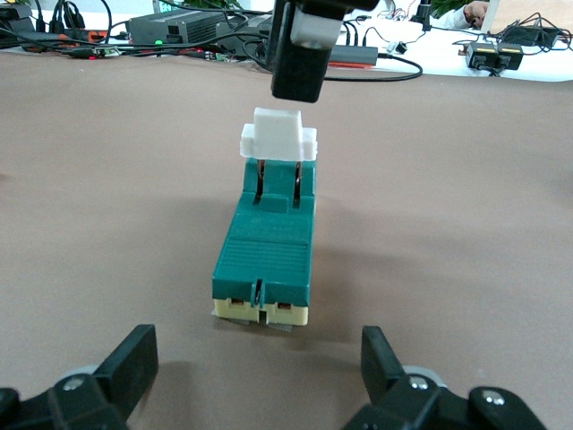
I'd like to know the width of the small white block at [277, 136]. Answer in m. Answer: The small white block at [277, 136]: about 0.026m.
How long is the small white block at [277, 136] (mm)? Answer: Best guess, 40mm.
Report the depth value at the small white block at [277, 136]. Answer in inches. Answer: It's roughly 7.2in from the lens.
